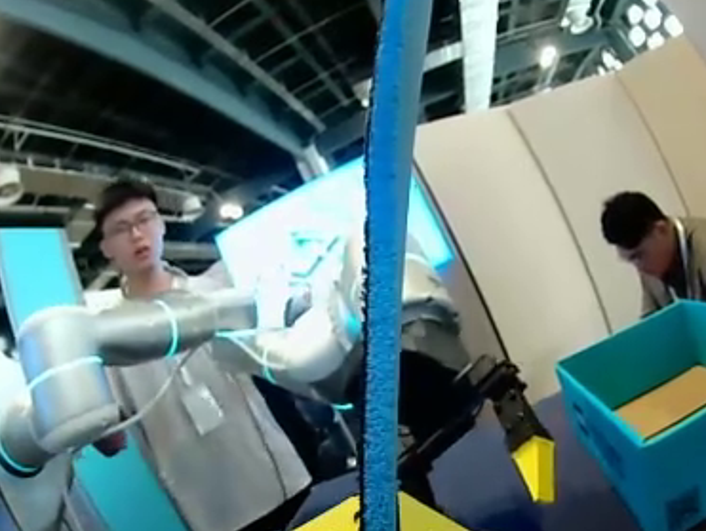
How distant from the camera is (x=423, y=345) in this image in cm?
28.3

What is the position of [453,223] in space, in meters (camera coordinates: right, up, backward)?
(0.486, 0.214, -1.918)

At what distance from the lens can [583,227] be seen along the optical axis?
1943 millimetres

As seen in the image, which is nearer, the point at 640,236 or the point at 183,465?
the point at 183,465

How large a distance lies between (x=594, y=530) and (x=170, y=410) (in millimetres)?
936

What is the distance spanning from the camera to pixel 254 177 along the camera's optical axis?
6.348m

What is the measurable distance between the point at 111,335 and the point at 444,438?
0.473 metres

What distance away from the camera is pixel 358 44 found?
5.014 m

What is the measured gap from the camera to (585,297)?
1.922 m

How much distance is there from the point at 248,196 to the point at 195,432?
5.774 m

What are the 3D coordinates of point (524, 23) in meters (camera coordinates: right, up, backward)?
(2.407, 3.817, -4.883)

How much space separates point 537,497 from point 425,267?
10.19 inches

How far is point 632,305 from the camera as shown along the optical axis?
186.1 cm

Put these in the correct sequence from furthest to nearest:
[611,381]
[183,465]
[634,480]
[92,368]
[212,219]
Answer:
[212,219], [183,465], [611,381], [92,368], [634,480]

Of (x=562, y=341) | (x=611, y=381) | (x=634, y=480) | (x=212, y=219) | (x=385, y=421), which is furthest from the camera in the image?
(x=212, y=219)

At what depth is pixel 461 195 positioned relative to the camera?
194.5cm

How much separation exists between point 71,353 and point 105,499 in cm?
216.5

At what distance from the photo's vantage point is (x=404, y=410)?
0.289 m

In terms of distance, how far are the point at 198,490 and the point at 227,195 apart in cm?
596.5

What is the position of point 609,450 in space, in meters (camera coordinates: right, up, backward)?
(0.318, -0.214, -0.381)

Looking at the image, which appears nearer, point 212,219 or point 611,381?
point 611,381

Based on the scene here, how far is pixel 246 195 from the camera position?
6318mm

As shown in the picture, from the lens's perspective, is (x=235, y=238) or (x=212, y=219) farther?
(x=212, y=219)
